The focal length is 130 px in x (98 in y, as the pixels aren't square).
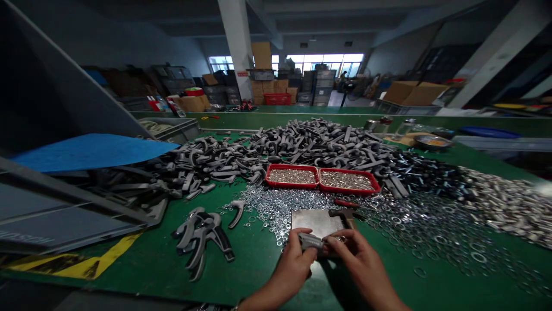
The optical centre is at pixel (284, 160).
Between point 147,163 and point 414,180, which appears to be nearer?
point 147,163

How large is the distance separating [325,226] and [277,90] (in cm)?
428.9

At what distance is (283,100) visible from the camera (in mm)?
3525

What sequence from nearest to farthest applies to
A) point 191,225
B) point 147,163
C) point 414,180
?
point 191,225
point 147,163
point 414,180

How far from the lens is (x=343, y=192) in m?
0.494

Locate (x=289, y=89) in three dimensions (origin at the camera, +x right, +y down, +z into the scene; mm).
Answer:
(152, -2721, 3866)

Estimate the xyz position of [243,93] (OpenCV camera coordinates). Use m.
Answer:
(-1.297, -2.820, 4.244)

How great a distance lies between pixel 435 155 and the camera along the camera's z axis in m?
0.753

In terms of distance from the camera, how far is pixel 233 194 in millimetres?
504

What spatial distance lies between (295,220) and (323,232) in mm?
85

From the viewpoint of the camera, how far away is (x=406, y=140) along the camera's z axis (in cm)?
91.8

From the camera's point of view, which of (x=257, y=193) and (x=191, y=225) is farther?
(x=257, y=193)

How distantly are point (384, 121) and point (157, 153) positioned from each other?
1.136 meters

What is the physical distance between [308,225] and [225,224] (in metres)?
0.258

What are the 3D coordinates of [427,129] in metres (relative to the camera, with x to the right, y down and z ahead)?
(1.094, -0.315, 1.021)

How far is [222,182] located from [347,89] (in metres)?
2.735

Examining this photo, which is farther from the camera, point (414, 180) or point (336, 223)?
point (414, 180)

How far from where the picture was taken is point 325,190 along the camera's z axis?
0.500 m

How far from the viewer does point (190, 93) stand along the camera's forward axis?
1.471 m

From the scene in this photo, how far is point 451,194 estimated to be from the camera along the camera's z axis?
1.628 ft

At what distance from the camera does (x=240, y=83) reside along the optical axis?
399.1cm

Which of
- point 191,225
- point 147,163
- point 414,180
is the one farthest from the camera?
point 414,180

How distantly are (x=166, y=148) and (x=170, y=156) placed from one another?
0.350 feet
